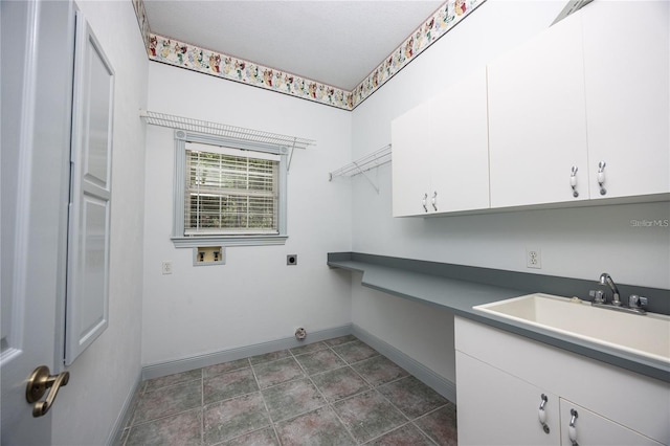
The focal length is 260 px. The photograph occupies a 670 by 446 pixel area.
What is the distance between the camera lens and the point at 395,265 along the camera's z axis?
2.47 metres

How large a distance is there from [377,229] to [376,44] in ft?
5.81

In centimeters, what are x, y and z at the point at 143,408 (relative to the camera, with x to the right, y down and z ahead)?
(-135, 131, 182)

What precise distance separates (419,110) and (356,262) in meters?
1.76

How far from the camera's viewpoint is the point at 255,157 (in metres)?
2.66

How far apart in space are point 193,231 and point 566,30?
2777mm

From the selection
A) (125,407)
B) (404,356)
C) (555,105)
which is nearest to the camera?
(555,105)

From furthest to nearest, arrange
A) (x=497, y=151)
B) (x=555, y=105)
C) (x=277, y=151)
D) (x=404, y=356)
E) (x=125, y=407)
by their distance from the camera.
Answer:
(x=277, y=151), (x=404, y=356), (x=125, y=407), (x=497, y=151), (x=555, y=105)

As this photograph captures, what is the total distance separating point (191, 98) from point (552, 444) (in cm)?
322

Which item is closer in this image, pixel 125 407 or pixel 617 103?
pixel 617 103

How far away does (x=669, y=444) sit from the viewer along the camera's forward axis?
27.3 inches

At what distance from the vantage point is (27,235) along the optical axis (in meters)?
0.58

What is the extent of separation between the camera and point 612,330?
3.60 feet

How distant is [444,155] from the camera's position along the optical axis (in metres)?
1.61

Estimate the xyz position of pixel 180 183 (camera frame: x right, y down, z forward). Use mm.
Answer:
(-1387, -353, 2311)

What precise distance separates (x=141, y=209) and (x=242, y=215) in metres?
0.82

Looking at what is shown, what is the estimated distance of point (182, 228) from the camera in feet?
7.59

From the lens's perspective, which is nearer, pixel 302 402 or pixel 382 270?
pixel 302 402

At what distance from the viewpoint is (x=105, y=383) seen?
133 cm

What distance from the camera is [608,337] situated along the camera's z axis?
1.11m

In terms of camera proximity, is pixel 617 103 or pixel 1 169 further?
pixel 617 103

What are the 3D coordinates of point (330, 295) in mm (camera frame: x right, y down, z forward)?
(-55, 852, 3012)

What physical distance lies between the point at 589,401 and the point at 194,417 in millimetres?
2122
